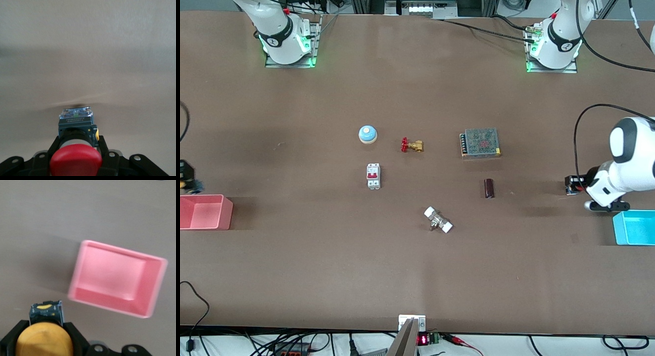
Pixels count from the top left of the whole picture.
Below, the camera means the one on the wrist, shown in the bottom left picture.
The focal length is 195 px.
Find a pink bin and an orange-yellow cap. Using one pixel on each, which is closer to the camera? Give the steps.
Pink bin: at (116, 285), depth ~ 40.1 cm
Orange-yellow cap: at (44, 350), depth ~ 12.5 cm
Comparison: 12.5 < 40.1
Answer: orange-yellow cap
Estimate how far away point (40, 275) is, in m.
0.406
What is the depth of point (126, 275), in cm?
39.7
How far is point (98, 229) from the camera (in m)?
0.391
